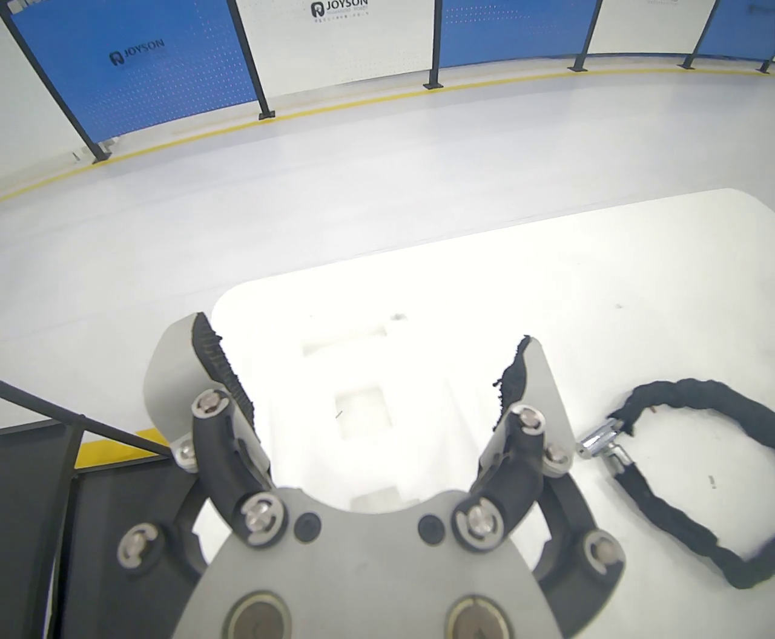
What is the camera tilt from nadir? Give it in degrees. 35 degrees
